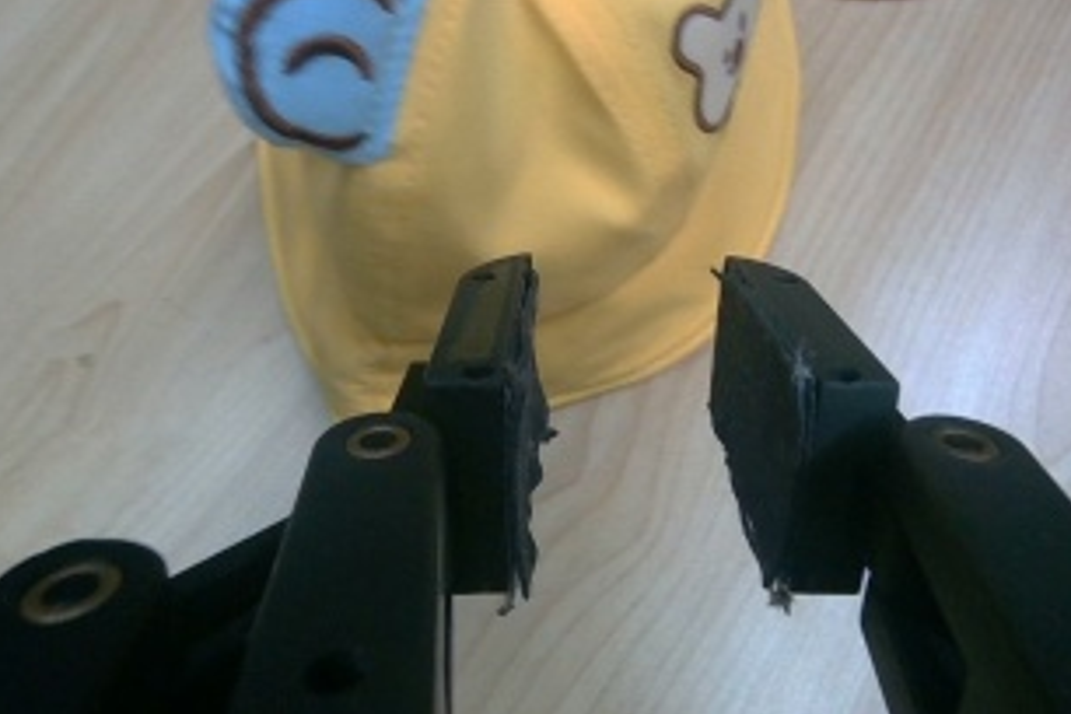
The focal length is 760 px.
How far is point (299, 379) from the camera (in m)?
0.245
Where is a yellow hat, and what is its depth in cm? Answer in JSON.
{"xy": [509, 57], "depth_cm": 17.0}
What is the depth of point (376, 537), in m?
0.060
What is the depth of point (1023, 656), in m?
0.049
